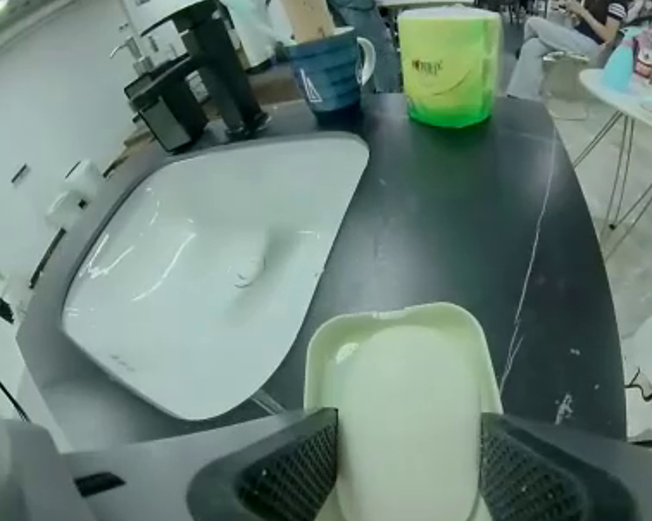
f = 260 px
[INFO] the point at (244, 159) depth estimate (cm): 31.3
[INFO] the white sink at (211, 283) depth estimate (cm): 21.5
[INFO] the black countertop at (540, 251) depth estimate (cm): 12.6
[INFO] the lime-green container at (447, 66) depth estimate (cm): 19.2
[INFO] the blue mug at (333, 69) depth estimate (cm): 25.4
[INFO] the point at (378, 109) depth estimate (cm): 28.9
